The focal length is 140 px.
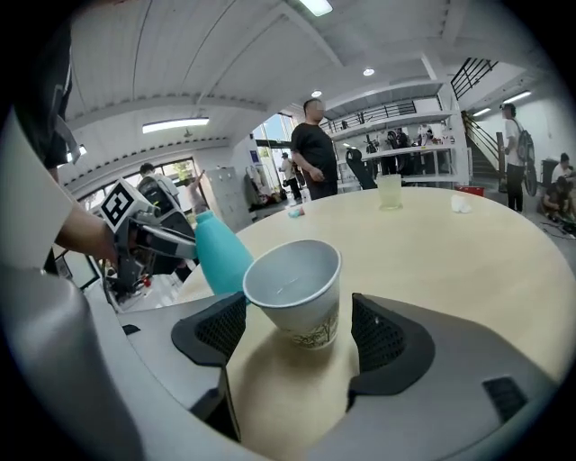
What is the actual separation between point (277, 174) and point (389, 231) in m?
5.901

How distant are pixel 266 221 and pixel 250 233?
0.459 feet

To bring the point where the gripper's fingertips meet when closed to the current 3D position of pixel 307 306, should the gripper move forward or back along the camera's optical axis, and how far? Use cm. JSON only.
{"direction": "back", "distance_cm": 4.2}

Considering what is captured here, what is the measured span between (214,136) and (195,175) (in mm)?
1276

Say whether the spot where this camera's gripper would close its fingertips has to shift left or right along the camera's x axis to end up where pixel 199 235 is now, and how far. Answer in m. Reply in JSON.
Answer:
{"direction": "left", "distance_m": 0.118}

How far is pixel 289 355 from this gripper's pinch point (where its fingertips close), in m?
0.065

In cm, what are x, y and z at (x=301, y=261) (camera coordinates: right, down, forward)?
(0.6, 2.5, 10.4)

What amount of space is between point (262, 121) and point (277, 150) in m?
2.793

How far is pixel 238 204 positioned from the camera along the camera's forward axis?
3.881 metres

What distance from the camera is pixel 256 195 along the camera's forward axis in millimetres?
4511

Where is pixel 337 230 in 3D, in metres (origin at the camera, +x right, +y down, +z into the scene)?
(0.112, 0.002, 0.337)

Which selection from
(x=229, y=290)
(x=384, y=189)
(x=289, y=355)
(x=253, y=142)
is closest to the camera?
(x=289, y=355)

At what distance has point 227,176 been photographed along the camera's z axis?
137.58 inches

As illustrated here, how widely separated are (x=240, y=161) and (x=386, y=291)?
5.135m

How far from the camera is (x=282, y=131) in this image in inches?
222.52

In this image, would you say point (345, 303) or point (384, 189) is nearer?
point (345, 303)

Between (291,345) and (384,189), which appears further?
(384,189)

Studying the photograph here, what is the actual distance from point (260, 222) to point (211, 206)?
3.795 m

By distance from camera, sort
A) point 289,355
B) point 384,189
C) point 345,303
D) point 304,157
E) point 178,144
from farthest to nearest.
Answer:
point 178,144 > point 304,157 > point 384,189 > point 345,303 > point 289,355

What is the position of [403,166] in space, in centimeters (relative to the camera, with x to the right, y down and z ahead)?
(193.1, -112.8, 187.7)

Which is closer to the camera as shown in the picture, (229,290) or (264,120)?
(229,290)

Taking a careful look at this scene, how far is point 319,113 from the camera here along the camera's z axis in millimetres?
1083

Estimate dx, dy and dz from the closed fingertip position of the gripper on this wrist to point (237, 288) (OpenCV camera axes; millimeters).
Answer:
(-70, 26, 62)

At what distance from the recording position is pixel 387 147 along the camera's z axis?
85.26 inches

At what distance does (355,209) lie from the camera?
460 millimetres

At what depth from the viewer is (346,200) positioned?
0.625 metres

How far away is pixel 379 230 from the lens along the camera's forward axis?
280 millimetres
